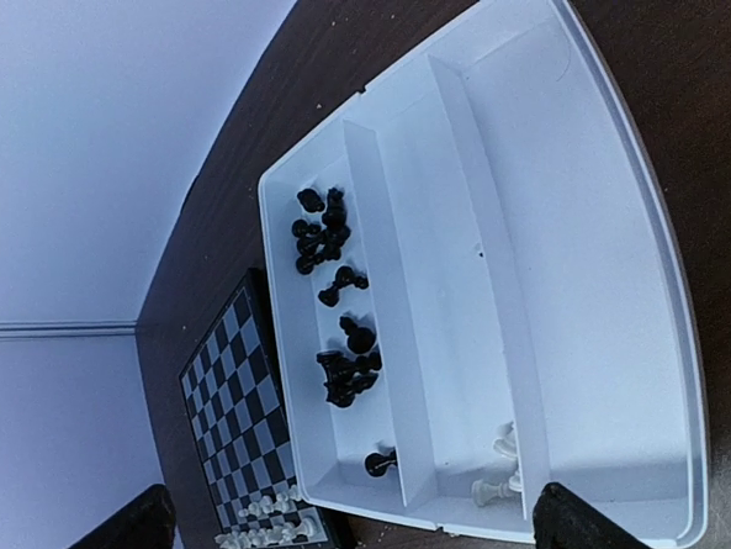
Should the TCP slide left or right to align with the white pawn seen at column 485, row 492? Right.
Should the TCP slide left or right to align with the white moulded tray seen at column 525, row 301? Right.
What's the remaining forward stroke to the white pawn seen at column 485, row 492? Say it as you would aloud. Eight centimetres.
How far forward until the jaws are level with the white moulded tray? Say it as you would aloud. Twelve centimetres.
